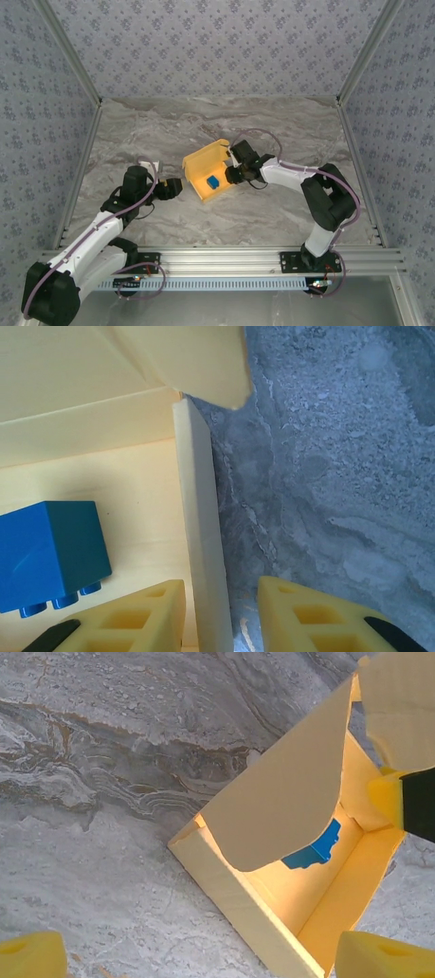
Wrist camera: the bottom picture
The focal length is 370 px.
Taking depth into account, the box @ column 257, row 907 and the spot at pixel column 271, row 902 are 5.7 cm apart.
The distance from the camera to the spot at pixel column 198, row 934 is 20.9 cm.
Measured from the camera, the box @ column 257, row 907 is 18.5 cm away.
